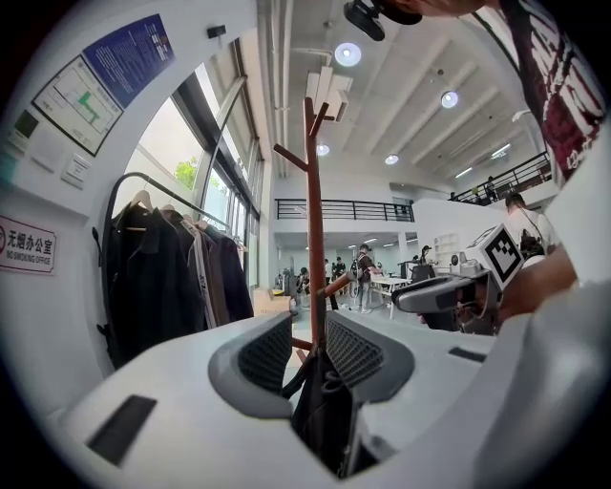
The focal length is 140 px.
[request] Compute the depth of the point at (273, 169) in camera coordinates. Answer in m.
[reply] 4.36m
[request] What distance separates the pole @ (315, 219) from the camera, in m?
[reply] 0.29m
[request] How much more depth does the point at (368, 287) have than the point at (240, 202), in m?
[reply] 0.75m
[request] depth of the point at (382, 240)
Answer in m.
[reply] 5.71m
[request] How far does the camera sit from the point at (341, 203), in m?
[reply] 5.17m
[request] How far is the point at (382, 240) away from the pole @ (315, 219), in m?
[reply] 6.28m
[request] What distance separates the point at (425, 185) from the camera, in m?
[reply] 5.52m
